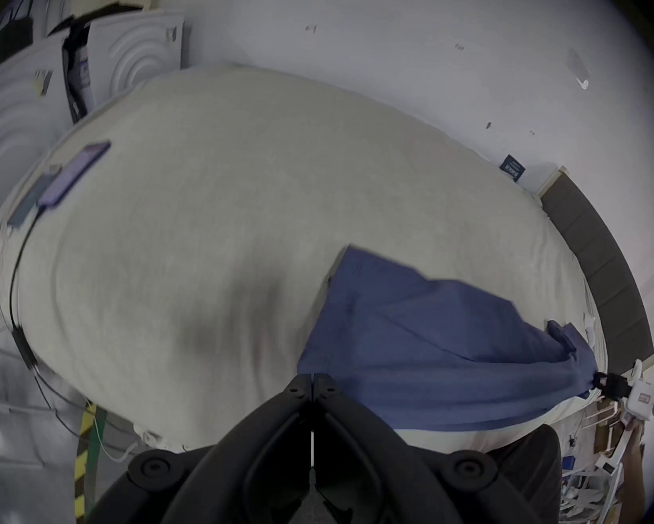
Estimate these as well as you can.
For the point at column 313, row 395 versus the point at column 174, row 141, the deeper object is the point at column 174, row 141.
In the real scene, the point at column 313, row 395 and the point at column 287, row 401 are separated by 0.5 inches, point to point.
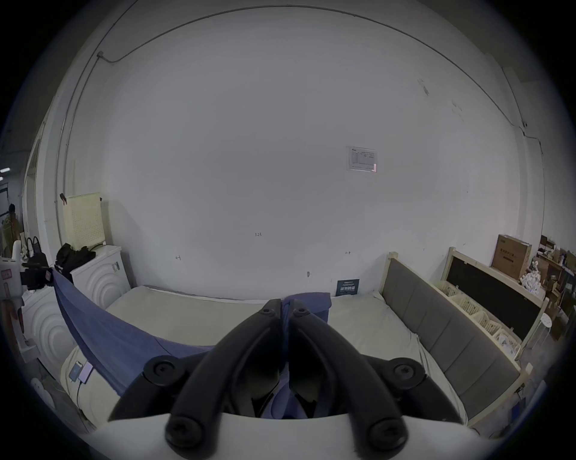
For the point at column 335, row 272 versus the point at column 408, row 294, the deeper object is the point at column 335, row 272.
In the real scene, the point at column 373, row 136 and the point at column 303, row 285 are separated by 45.7 inches, point to point.
